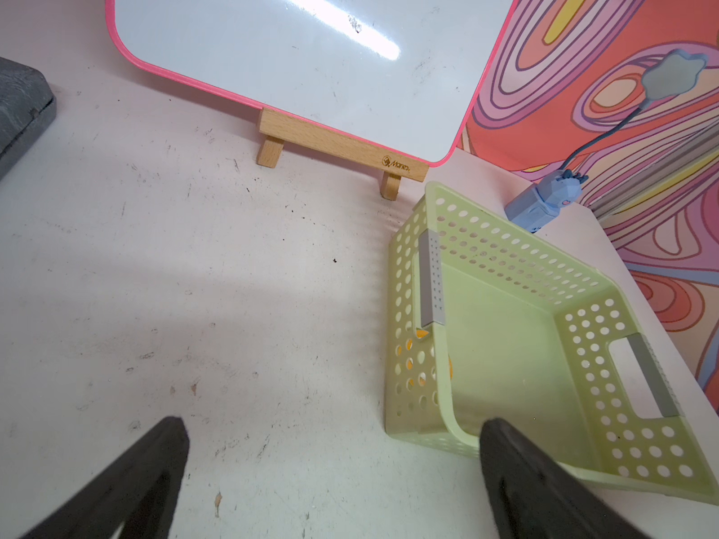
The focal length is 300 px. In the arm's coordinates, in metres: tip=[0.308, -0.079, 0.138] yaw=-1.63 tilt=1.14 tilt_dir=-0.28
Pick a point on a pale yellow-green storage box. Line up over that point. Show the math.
Pale yellow-green storage box: pixel (507, 319)
Where the gripper would land: (249, 466)
Error right in the picture ≈ 0.288 m
Error up in the picture ≈ 0.149 m
Picture right, in the arm's axes = (cos(yaw), sin(yaw)) = (cos(-1.63), sin(-1.63)) = (-0.059, -0.998)
Picture up, in the arm's axes = (-sin(yaw), cos(yaw)) = (0.998, -0.059)
Move = error right × picture right + error up × picture up = 0.288 × (-0.059, -0.998) + 0.149 × (0.998, -0.059) = (0.132, -0.296) m
Target = tip + move = (0.308, -0.079) + (0.132, -0.296) = (0.440, -0.375) m
Distance to move = √(0.132² + (-0.296)²) = 0.324 m
Lined up to begin with (within 0.02 m)? 0.324 ≥ 0.02, so no
